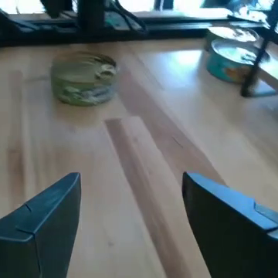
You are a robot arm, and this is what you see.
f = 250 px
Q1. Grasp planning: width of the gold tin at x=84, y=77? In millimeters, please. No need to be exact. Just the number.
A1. 77

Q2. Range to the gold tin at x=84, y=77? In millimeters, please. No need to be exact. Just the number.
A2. 297

